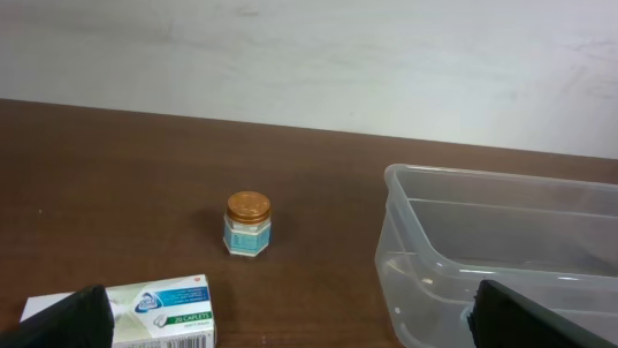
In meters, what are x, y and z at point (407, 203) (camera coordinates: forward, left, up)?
(0.289, -0.075, -0.022)

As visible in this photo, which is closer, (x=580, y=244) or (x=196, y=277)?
(x=196, y=277)

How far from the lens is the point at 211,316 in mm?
260

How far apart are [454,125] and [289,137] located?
0.292 m

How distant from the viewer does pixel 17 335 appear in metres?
0.065

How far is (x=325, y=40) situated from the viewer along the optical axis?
573mm

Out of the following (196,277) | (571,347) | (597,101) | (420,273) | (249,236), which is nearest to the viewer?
(571,347)

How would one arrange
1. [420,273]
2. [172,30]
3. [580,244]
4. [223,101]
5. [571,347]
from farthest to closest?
[223,101] > [172,30] > [580,244] > [420,273] > [571,347]

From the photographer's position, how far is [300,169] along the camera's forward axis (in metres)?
0.514

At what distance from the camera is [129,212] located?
38.5 cm

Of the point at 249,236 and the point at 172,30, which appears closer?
the point at 249,236

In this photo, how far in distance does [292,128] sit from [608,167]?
564 millimetres

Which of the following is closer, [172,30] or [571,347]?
[571,347]

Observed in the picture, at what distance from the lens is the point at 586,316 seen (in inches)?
10.45

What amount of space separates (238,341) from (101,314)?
20.8 centimetres

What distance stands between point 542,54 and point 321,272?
53.1cm

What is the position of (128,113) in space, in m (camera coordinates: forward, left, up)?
(0.593, 0.293, 0.098)

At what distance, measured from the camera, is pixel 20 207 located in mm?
366

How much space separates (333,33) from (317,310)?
0.416 m

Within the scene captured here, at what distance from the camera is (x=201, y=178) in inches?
18.19

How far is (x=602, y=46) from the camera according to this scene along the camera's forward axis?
61.2 cm

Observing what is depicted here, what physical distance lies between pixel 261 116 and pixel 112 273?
37.3cm

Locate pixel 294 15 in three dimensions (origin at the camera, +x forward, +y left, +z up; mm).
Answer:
(551, 23, 235)
